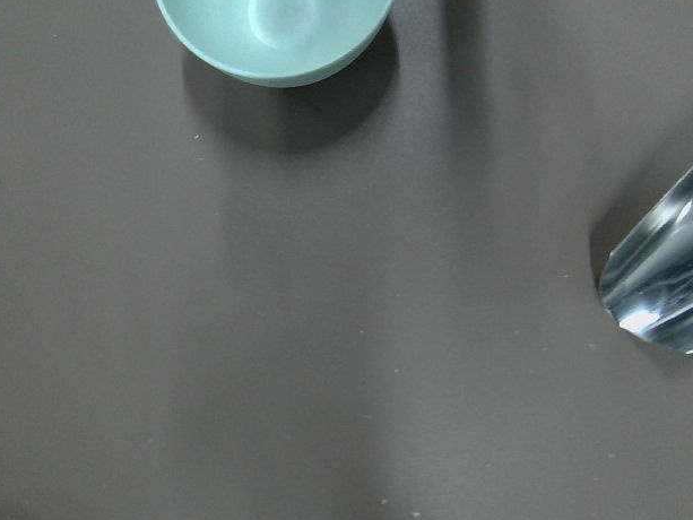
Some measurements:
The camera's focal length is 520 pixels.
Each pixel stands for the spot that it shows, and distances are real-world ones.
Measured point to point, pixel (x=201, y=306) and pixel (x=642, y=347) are 26 cm apart.
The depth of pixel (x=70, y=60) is 34 cm.
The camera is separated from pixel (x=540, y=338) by 31 cm.
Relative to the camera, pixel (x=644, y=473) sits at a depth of 30 cm.
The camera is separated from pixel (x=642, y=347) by 30 cm.
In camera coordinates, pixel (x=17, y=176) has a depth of 34 cm.
